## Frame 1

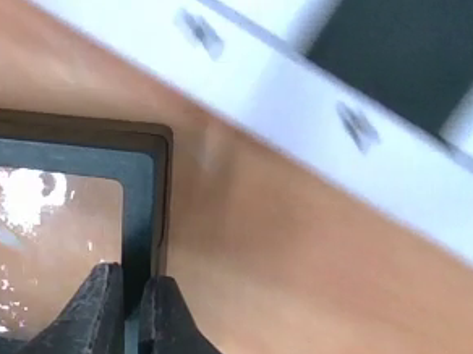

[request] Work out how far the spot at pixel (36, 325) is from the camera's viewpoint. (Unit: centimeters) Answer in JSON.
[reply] {"value_cm": 17.2}
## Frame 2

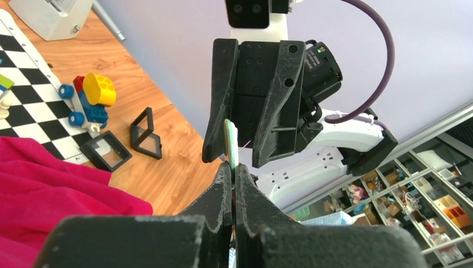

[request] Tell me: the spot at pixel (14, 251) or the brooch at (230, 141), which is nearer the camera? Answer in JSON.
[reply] {"value": "brooch at (230, 141)"}
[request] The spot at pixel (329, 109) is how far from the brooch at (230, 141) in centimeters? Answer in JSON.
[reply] {"value_cm": 71.8}
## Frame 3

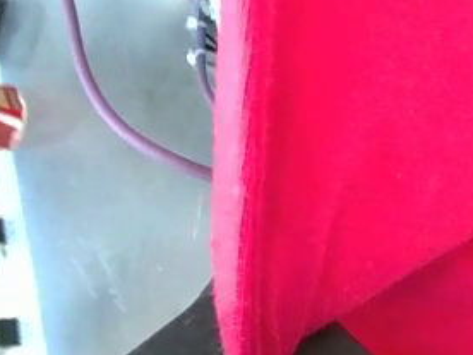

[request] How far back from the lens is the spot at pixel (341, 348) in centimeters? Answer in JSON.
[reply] {"value_cm": 9.1}
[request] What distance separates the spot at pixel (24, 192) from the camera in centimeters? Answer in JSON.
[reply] {"value_cm": 76.2}
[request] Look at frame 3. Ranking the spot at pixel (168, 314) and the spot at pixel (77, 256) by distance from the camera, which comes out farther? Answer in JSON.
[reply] {"value": "spot at pixel (77, 256)"}
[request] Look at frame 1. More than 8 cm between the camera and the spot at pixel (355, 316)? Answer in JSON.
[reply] {"value": true}
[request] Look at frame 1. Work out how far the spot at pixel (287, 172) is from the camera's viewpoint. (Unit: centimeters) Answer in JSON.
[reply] {"value_cm": 15.4}
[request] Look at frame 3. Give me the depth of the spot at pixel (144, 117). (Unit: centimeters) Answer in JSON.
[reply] {"value_cm": 60.2}
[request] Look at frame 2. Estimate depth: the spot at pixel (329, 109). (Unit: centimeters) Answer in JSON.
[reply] {"value_cm": 79.1}
